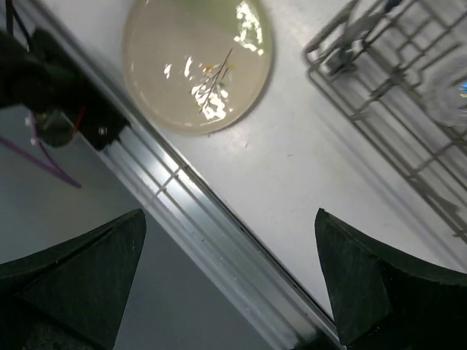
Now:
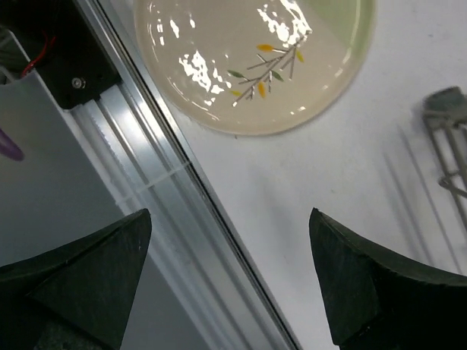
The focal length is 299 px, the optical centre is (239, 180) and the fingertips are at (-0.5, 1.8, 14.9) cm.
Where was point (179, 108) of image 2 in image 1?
[166, 127]
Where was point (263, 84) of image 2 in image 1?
[214, 93]
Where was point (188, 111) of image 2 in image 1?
[172, 127]
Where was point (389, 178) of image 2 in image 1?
[329, 131]
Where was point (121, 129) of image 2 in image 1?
[135, 153]
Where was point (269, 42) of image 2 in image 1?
[209, 65]
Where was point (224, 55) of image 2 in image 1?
[185, 82]
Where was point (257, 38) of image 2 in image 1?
[202, 65]
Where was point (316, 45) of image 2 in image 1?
[239, 55]
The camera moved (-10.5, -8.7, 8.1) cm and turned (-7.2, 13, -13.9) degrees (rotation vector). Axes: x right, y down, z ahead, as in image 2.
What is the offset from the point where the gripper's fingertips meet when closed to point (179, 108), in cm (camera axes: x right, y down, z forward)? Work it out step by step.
Same point in image 1: (166, 127)
Lens distortion: small
Without the rotation = (166, 127) rotated by (7.2, -13, 13.9) degrees = (107, 54)
Disparity in x = 107 - 179 = -72 px
Pixels from centre = 107 - 239 = -132 px
Depth = (focal length * move right - pixels from centre * move ahead) / disparity = (299 * (-10.5) - (-132) * 8.1) / (-72) = (-3139.5 - (-1069.2)) / (-72) = -2070.3 / (-72) = 28.8 cm
Right of the camera = (x - centre x) * depth / focal length = (179 - 239) * 28.8 / 299 = -5.8 cm
Down from the camera = (y - centre y) * depth / focal length = (108 - 180) * 28.8 / 299 = -6.9 cm
Offset = (right, down, depth) - fingertips = (-5.8, -6.9, 28.8) - (-0.5, 1.8, 14.9) = (-5.3, -8.7, 13.9) cm
Between the fingers? no
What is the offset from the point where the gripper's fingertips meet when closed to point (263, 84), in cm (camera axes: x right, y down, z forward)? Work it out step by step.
Same point in image 1: (214, 93)
Lens distortion: small
Without the rotation = (214, 93) rotated by (7.2, -13, 13.9) degrees = (170, 34)
Disparity in x = 170 - 263 = -93 px
Pixels from centre = 170 - 239 = -69 px
Depth = (focal length * move right - pixels from centre * move ahead) / disparity = (299 * (-10.5) - (-69) * 8.1) / (-93) = (-3139.5 - (-558.9)) / (-93) = -2580.6 / (-93) = 27.7 cm
Right of the camera = (x - centre x) * depth / focal length = (263 - 239) * 27.7 / 299 = 2.2 cm
Down from the camera = (y - centre y) * depth / focal length = (84 - 180) * 27.7 / 299 = -8.9 cm
Offset = (right, down, depth) - fingertips = (2.2, -8.9, 27.7) - (-0.5, 1.8, 14.9) = (2.7, -10.7, 12.8) cm
Between the fingers? no
